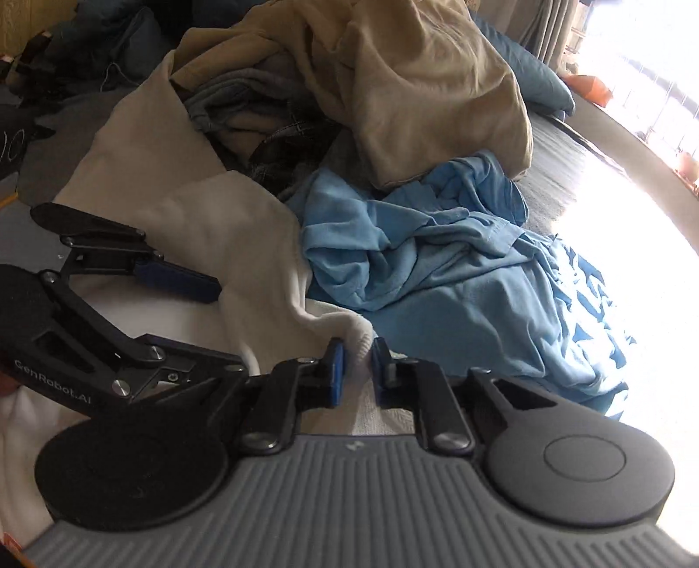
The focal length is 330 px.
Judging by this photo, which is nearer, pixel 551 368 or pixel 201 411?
pixel 201 411

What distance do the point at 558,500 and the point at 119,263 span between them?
0.720 ft

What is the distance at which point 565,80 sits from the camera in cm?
136.7

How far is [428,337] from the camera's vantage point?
0.184m

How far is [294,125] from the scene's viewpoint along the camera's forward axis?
0.280 metres

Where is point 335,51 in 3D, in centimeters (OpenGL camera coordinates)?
(-1.6, 17.6, -21.9)

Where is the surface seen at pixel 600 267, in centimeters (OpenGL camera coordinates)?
(30.2, 0.4, -31.8)

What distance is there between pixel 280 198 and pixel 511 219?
20.6 cm

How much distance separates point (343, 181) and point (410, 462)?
0.235 m

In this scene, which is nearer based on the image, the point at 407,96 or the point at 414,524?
the point at 414,524

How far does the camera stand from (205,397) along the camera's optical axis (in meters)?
0.072

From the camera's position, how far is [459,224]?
0.674 feet

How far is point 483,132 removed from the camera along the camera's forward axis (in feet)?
0.880

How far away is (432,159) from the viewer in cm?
26.5

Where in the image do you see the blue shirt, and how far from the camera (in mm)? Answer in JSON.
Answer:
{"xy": [437, 271], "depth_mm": 199}

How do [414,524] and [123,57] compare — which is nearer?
[414,524]

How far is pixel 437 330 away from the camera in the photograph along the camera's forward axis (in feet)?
0.599

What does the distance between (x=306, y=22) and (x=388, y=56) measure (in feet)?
0.293
